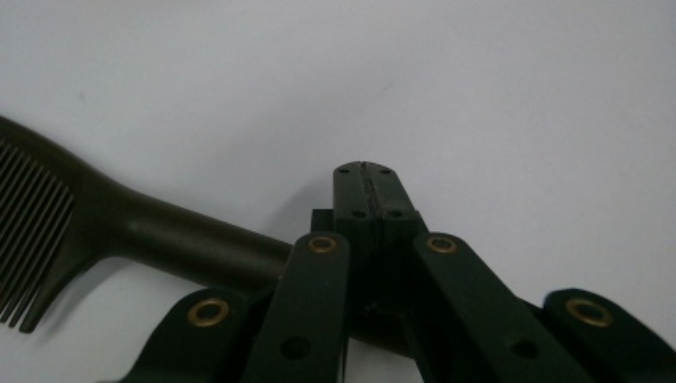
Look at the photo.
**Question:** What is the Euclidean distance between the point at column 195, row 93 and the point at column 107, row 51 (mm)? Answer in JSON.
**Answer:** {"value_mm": 37}

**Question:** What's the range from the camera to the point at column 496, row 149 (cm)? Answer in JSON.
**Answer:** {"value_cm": 12.8}

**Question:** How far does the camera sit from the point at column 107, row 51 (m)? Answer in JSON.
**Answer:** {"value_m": 0.127}

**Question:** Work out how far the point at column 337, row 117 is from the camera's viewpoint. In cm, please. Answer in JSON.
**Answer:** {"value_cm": 12.6}

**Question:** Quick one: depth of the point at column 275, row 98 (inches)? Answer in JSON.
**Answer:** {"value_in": 5.0}

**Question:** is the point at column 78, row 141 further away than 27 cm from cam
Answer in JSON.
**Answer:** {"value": false}

